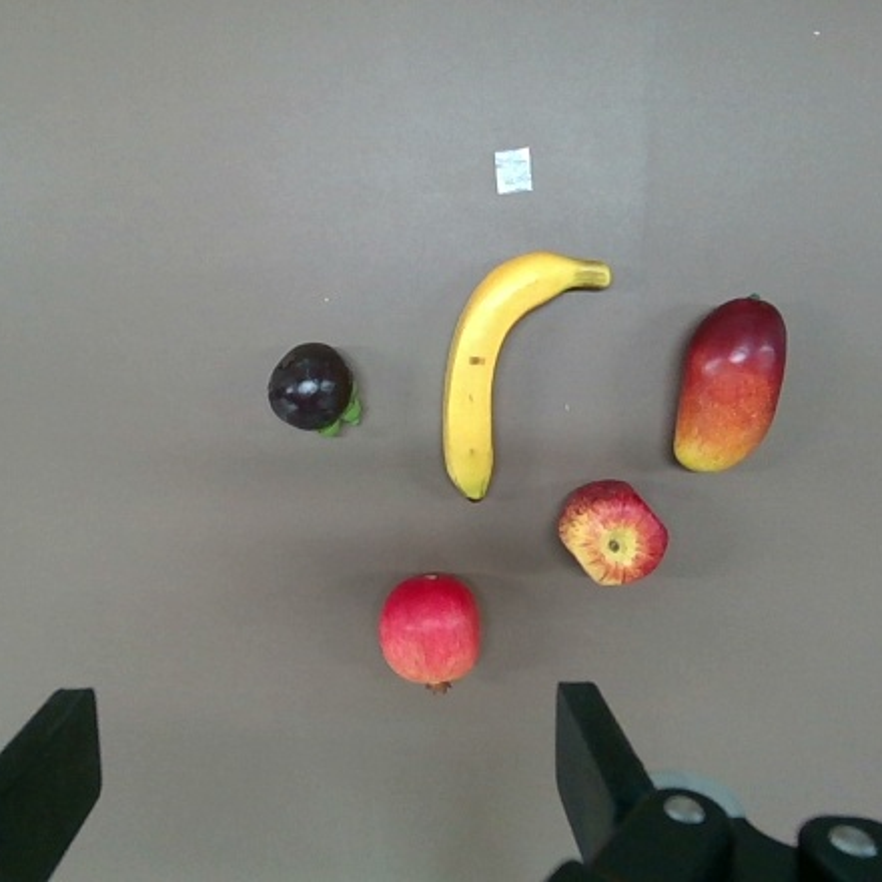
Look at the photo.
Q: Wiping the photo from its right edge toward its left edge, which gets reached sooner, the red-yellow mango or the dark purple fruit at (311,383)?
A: the red-yellow mango
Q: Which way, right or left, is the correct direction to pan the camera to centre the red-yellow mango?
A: right
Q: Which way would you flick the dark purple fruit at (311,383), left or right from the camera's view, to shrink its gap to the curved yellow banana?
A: right
